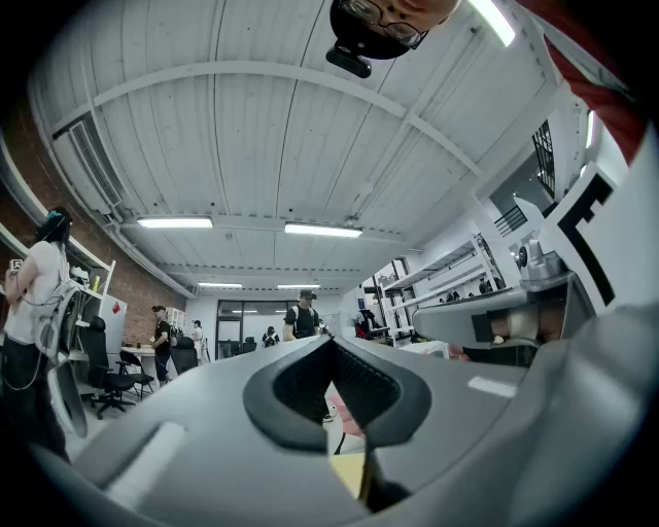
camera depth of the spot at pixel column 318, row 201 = 6.4 ft
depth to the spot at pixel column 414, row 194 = 6.4 ft
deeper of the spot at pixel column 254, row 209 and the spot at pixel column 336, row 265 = The spot at pixel column 336, row 265
